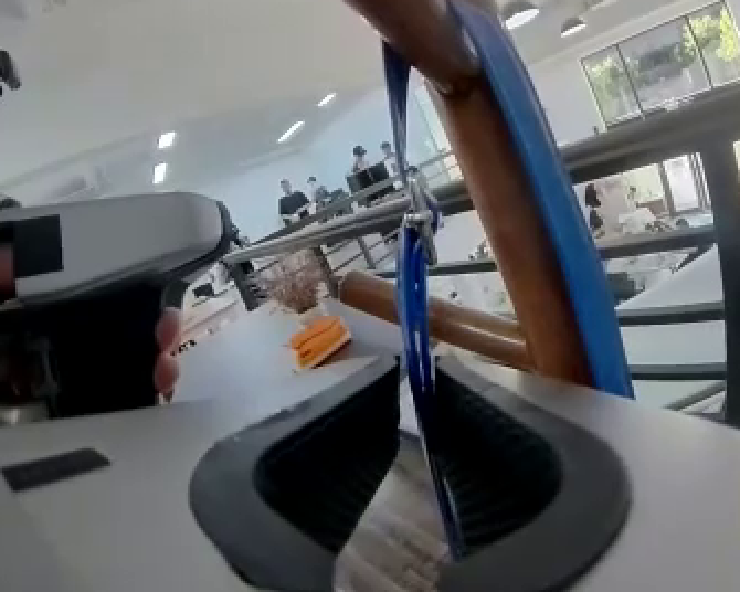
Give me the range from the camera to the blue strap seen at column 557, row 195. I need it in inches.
3.4 inches
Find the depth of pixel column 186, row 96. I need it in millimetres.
2533 millimetres
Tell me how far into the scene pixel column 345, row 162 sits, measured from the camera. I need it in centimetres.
483.2 centimetres
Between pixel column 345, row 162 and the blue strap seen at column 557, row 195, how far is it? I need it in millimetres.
5165 millimetres
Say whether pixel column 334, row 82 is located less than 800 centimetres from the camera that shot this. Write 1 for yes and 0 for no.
1
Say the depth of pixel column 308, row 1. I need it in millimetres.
2875 millimetres
